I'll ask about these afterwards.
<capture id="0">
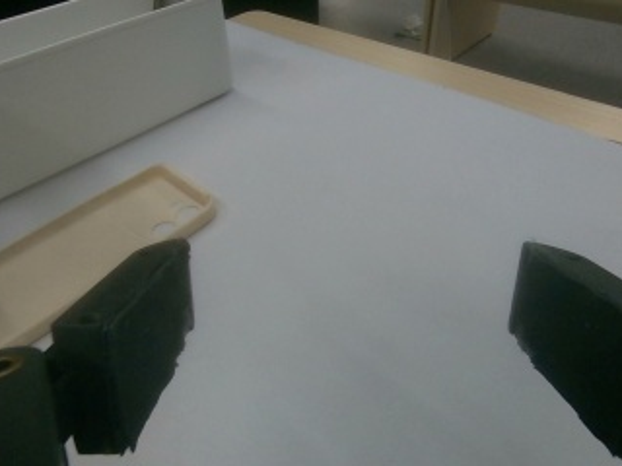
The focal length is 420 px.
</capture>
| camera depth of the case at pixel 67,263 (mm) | 278 |
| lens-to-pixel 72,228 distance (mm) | 301 |
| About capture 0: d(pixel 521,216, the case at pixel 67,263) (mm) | 302 |
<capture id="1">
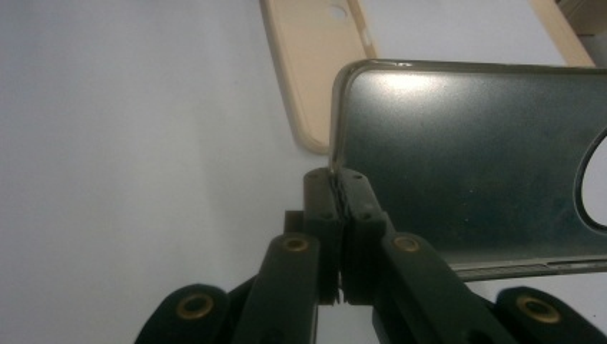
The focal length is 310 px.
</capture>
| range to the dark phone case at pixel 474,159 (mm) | 105 |
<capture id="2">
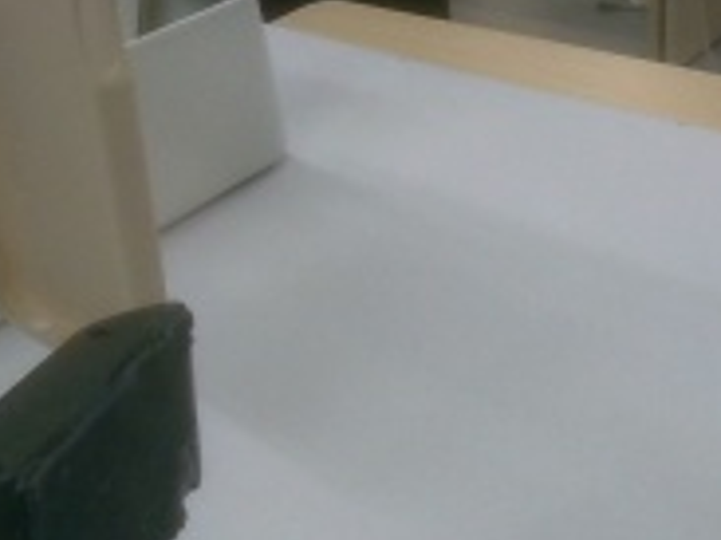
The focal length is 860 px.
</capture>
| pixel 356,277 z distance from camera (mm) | 379 |
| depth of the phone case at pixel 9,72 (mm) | 229 |
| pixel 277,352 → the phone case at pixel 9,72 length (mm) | 157 |
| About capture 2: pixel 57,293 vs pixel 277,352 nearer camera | pixel 57,293 |
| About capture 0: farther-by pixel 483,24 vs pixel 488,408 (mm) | 1797 |
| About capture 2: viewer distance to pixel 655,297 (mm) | 330 |
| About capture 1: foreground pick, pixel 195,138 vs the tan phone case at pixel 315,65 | pixel 195,138 |
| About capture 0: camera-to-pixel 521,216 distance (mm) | 278 |
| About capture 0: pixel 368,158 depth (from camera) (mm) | 335 |
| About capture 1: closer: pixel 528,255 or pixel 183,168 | pixel 528,255 |
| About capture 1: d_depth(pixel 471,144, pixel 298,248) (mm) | 35 |
